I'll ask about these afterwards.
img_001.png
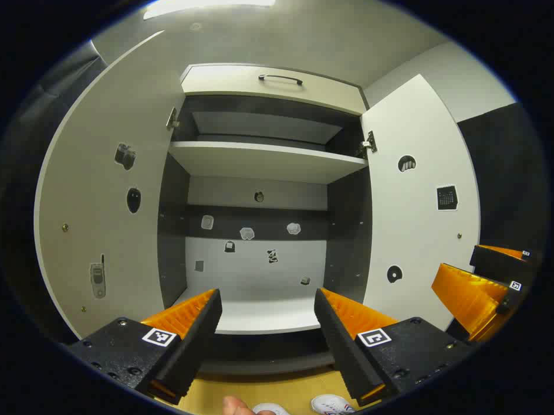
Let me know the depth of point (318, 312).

127 mm

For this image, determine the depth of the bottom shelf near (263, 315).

381 mm

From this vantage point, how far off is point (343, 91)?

437 mm

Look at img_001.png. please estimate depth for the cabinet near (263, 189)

588 mm

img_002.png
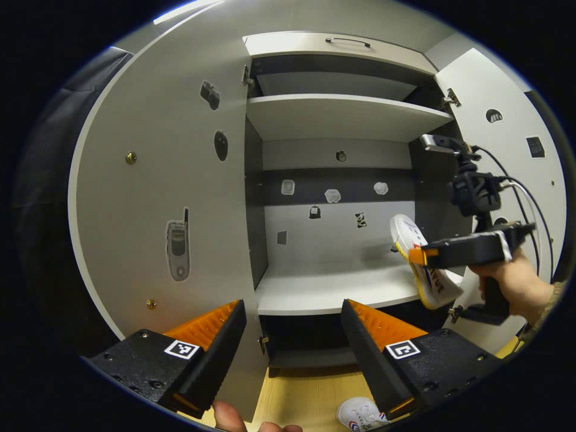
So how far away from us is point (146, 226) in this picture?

96 mm

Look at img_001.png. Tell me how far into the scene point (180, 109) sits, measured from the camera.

356 mm

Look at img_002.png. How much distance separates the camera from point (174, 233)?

128 mm

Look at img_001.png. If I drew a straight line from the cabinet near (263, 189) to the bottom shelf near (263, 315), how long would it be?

415 mm

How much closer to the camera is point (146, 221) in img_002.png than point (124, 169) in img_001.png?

95 mm

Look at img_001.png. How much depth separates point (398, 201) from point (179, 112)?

57 mm

